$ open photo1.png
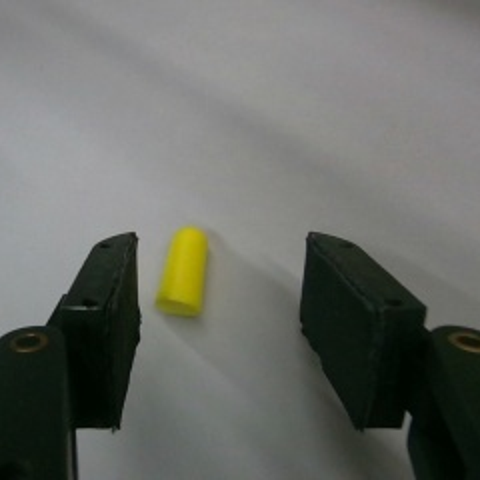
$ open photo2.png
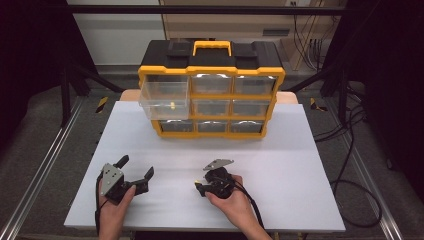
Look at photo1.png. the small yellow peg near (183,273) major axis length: 25 mm
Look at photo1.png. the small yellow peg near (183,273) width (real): 11 mm
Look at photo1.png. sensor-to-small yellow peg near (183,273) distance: 117 mm
